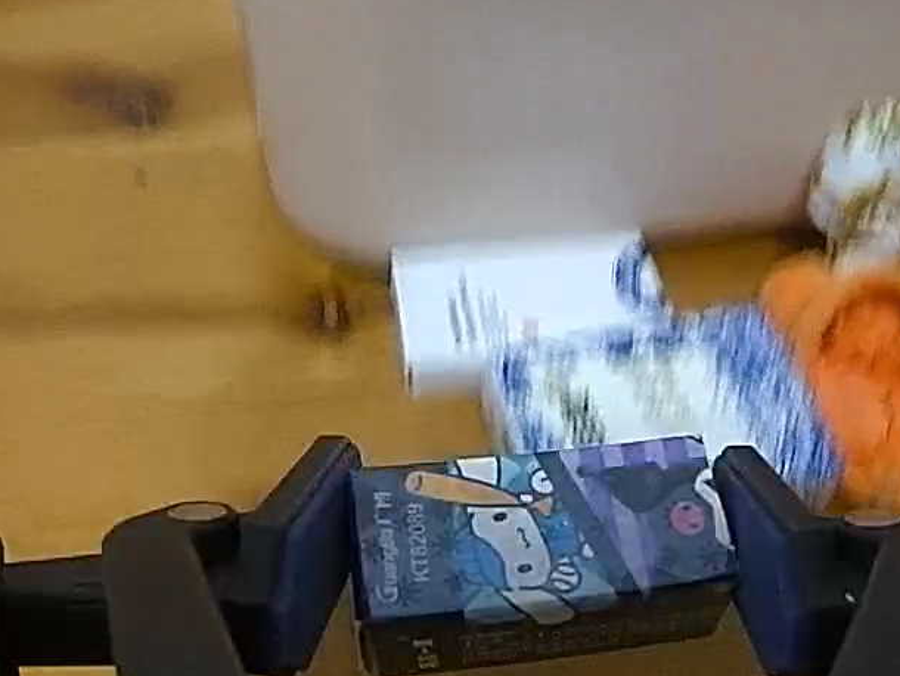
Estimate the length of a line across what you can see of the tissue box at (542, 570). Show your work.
Real size ~ 2.7 cm
Edge pixels: (530, 454), (552, 657)
Apparent size = sqrt((552 - 530)**2 + (657 - 454)**2) = 204 px
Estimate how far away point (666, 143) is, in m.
0.24
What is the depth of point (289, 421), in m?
0.23
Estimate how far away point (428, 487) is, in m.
0.14
